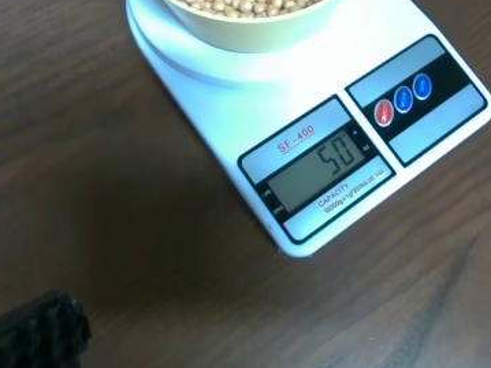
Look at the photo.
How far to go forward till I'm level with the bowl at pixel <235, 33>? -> approx. 14.8 cm
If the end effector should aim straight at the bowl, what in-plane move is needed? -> left 2.8 cm, then up 3.4 cm
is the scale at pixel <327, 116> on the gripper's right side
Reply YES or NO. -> YES
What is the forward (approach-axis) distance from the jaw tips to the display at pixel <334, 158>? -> approx. 14.5 cm
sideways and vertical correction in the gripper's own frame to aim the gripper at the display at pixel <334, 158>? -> right 2.1 cm, then down 3.1 cm
